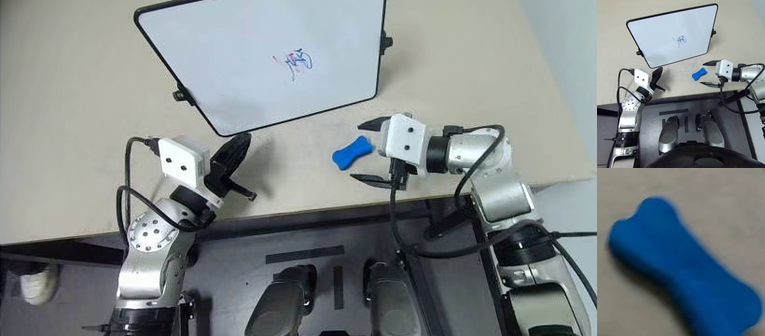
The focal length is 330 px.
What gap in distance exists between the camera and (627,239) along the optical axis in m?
0.16

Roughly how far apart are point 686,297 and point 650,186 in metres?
0.07

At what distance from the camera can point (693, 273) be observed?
159mm

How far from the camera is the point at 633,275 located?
16.3 cm

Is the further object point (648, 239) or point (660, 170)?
point (660, 170)

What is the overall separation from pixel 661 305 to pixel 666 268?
18 mm

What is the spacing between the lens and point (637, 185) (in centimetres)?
18.3

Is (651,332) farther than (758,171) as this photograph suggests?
No

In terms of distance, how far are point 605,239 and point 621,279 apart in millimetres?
21

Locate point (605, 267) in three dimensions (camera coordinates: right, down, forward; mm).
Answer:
(-36, 7, 158)

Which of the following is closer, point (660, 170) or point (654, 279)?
point (654, 279)

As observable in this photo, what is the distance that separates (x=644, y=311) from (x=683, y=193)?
0.07 meters

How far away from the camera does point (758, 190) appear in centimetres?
21.1

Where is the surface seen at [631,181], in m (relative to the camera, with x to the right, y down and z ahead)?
(-0.028, -0.040, 0.183)

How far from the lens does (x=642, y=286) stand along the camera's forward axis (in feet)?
0.53

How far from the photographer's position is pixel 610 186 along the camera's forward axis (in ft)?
0.58

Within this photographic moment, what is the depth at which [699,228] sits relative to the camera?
0.18m

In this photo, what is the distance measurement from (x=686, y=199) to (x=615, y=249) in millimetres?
55

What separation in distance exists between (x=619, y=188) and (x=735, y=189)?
0.07 metres

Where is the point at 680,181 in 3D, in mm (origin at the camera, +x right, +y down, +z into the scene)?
(0, -42, 195)

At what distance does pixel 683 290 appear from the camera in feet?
0.51
